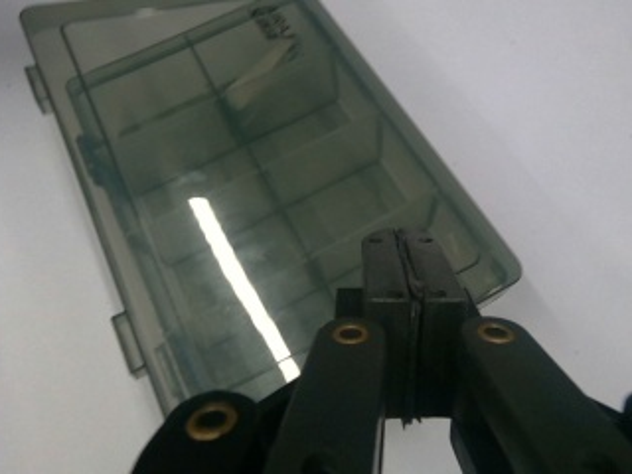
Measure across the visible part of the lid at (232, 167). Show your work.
True span ≈ 16.9 cm
Endpoints: (96, 222), (393, 103)
Apparent span = sqrt((393 - 96)^2 + (222 - 103)^2) = 320 px
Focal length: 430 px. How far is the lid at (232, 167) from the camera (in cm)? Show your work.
Distance from the camera = focal length * true span / apparent span = 430 * 16.9 / 320 = 22.7 cm
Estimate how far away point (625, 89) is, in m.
0.254
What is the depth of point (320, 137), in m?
0.244
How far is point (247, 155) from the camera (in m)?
0.242
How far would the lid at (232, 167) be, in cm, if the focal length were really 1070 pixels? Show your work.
Distance from the camera = focal length * true span / apparent span = 1070 * 16.9 / 320 = 56.5 cm
